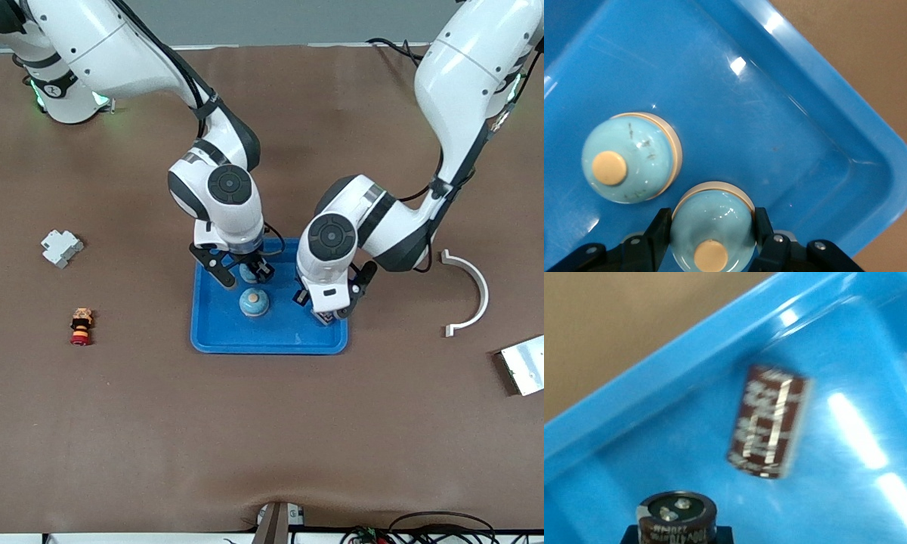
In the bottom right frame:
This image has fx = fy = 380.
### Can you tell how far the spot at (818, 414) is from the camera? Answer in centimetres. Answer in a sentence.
The range from the camera to the spot at (818, 414) is 19 centimetres.

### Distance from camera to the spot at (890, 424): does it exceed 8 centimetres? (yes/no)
yes

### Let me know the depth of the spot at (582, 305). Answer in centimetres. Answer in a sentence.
The z-distance from the camera to the spot at (582, 305) is 18 centimetres.

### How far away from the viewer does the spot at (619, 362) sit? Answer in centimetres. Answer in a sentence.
Relative to the camera, the spot at (619, 362) sits at a depth of 19 centimetres.

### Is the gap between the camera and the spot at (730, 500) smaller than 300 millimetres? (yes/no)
yes

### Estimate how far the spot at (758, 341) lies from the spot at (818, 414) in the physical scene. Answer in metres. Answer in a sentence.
The spot at (758, 341) lies at a distance from the spot at (818, 414) of about 0.05 metres.

